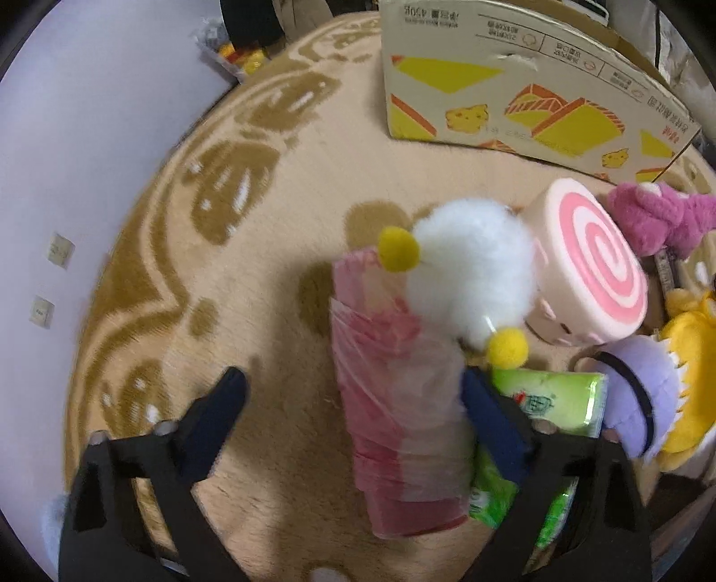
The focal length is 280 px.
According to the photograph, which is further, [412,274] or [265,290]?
[265,290]

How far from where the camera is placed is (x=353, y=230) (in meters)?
0.153

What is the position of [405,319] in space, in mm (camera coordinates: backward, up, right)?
(-107, -11, 20)

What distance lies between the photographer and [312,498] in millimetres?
108

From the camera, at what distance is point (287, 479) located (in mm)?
112

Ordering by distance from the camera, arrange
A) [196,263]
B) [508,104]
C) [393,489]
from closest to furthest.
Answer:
[393,489] < [508,104] < [196,263]

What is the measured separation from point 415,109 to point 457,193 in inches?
2.34

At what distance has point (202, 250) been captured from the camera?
0.582 ft

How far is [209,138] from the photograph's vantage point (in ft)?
0.703

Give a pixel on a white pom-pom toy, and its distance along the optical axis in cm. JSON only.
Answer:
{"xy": [470, 268], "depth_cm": 9.5}

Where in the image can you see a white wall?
[67,156]

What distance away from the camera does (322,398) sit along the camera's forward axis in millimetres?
125

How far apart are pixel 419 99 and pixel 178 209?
0.201 m

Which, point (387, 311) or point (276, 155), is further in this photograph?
point (276, 155)

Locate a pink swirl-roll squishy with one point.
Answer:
(595, 264)

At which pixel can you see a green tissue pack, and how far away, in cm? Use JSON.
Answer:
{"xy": [550, 403], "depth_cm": 7.9}

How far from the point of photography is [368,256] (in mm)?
125

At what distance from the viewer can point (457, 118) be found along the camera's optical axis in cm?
14.1

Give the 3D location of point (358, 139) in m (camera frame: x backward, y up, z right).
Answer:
(-0.177, 0.110, 0.003)

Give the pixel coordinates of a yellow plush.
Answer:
[693, 381]

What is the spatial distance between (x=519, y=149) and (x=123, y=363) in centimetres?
33.6

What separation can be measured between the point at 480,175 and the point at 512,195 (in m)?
0.025

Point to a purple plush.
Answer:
(640, 394)
